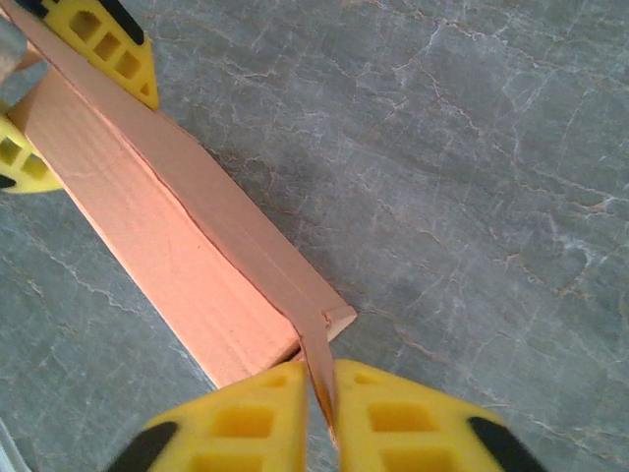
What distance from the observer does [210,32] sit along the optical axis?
26.7cm

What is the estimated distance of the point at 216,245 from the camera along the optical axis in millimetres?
120

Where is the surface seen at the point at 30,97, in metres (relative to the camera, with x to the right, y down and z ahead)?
(-0.114, -0.054, 0.151)

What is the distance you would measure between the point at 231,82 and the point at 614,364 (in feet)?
0.900

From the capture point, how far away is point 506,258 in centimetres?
20.7

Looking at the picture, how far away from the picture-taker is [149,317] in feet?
0.793

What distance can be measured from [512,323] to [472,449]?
0.547 feet

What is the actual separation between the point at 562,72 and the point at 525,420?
19.2 cm

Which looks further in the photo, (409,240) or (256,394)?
(409,240)

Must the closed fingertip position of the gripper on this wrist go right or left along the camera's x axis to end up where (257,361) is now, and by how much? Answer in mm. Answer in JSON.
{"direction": "left", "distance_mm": 17}

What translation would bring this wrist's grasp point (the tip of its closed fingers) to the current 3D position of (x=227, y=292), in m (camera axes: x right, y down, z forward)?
(-0.027, -0.017, 0.021)

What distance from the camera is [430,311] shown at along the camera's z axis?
0.210 metres

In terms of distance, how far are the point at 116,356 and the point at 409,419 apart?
0.227 metres

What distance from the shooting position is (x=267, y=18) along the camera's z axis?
26.0cm

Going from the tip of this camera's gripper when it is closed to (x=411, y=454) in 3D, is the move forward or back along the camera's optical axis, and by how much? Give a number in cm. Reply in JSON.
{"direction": "back", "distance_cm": 3.5}

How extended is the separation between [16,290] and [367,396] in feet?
0.958

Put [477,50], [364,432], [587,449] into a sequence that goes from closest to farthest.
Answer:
[364,432] < [587,449] < [477,50]

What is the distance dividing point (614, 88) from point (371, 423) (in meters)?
0.238

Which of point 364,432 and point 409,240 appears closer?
point 364,432

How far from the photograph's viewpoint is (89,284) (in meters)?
0.254

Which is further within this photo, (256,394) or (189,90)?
(189,90)

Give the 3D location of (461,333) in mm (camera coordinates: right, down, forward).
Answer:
(77, 54, 206)

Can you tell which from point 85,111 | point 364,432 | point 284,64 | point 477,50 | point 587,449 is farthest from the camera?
point 284,64

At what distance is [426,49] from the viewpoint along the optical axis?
9.26 inches

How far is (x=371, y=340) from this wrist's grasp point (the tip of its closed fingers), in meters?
0.126

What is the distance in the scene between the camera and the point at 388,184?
0.226 m

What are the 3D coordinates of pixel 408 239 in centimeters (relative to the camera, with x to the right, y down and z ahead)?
(5.1, 0.4, 21.9)
